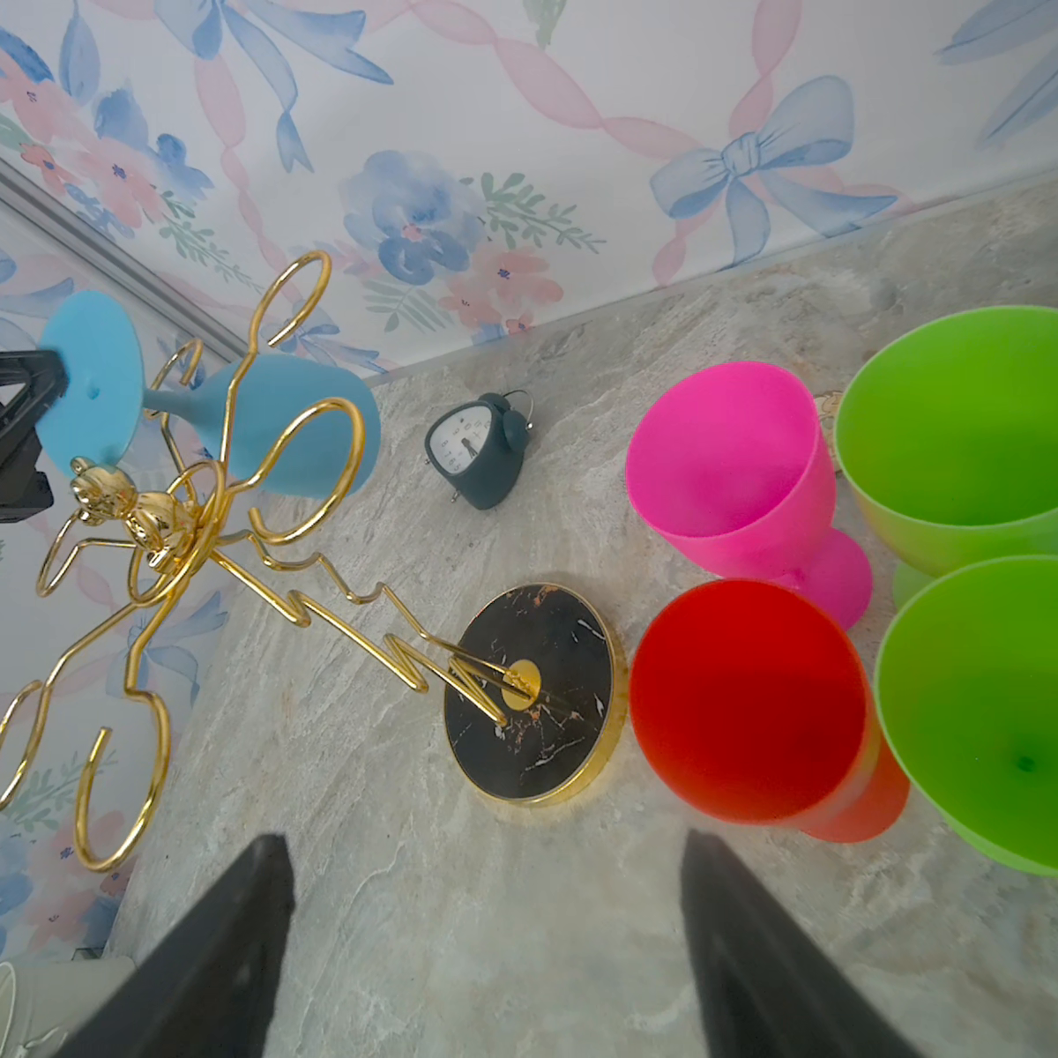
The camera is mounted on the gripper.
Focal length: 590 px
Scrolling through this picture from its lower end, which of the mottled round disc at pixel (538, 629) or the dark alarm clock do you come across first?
The mottled round disc.
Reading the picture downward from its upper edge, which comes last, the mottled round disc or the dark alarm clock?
The mottled round disc.
